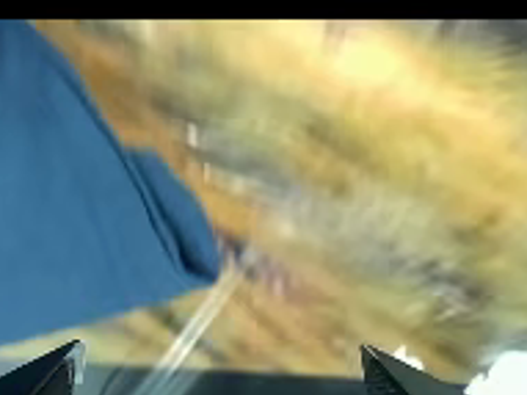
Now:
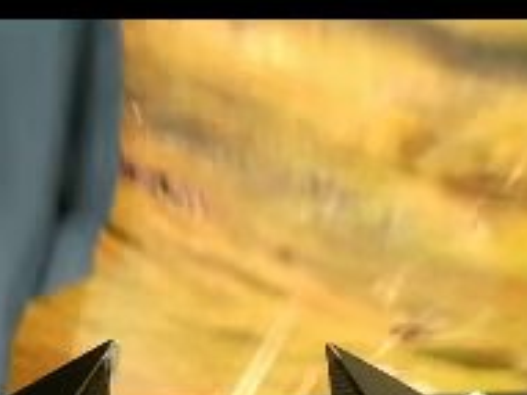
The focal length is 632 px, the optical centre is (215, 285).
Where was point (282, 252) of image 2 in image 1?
moved
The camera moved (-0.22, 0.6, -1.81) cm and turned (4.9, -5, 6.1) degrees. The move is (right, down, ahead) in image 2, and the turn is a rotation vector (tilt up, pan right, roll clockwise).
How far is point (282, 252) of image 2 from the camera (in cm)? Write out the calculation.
Match in image 1: it moved, so can't triangulate
Estimated depth: about 26.0 cm
